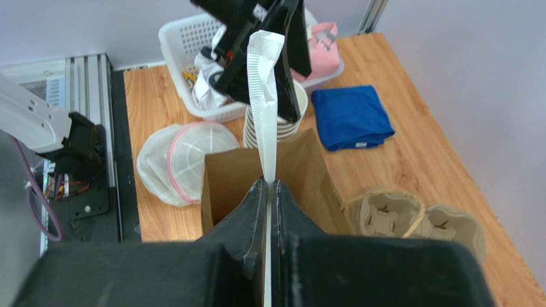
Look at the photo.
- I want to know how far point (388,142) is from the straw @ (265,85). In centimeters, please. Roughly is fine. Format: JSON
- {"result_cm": 62}
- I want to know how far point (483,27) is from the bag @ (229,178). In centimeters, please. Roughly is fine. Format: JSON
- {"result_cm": 57}
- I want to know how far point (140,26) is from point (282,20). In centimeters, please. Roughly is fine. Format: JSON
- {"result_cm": 62}
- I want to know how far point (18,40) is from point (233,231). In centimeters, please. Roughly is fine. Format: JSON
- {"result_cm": 84}
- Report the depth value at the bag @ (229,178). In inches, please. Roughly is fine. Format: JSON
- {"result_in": 14}
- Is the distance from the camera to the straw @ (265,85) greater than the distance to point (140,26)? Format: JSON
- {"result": false}
